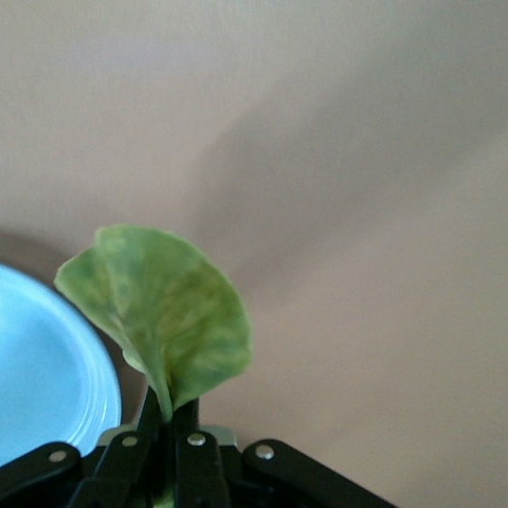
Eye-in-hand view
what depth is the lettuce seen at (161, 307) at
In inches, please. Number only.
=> 6.0
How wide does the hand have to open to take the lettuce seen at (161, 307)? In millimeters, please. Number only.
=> 47
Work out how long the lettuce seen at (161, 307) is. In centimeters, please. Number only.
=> 7.5
